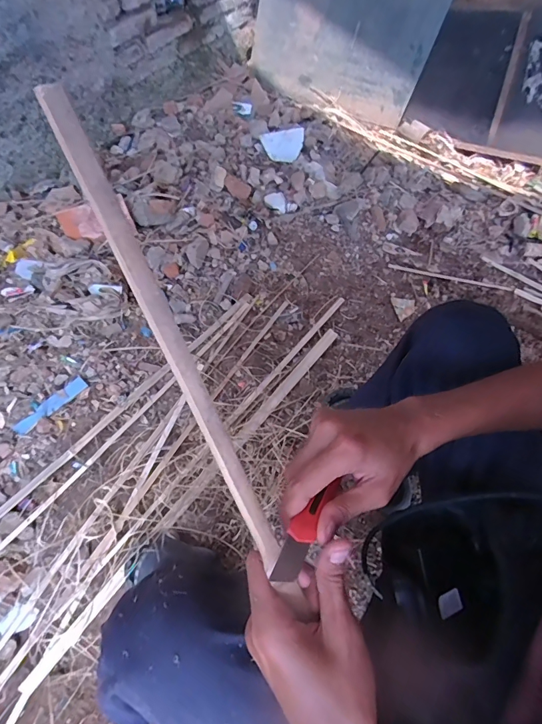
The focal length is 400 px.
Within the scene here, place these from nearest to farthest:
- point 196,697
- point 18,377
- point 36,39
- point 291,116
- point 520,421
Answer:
point 196,697
point 520,421
point 18,377
point 36,39
point 291,116

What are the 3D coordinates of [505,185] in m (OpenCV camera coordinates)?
(0.732, -0.551, 1.256)

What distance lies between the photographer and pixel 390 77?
1350 millimetres

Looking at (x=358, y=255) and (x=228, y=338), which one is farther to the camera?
(x=358, y=255)

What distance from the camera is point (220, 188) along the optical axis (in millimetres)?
1276

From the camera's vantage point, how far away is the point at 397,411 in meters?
0.38

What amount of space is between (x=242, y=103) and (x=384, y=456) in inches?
62.90

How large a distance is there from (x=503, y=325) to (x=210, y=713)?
19.09 inches

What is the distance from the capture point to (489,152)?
1317 millimetres

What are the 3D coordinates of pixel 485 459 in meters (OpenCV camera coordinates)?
(0.252, 0.115, 0.473)

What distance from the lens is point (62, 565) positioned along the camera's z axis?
811 millimetres

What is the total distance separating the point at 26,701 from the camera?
2.457ft

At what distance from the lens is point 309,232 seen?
127.3 cm

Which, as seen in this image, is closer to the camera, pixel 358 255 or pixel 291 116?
pixel 358 255

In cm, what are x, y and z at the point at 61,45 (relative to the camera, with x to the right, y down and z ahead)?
(-62.0, -93.7, 119.0)

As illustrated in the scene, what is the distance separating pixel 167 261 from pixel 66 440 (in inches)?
22.28

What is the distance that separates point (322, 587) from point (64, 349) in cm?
100.0

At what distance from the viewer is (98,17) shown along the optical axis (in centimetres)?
121.3

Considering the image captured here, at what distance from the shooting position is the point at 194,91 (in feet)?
5.10

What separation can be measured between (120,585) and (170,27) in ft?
5.63

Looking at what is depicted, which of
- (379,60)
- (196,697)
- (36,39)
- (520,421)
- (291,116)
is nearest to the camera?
(196,697)

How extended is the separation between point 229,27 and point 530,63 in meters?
1.07

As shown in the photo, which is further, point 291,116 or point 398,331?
point 291,116
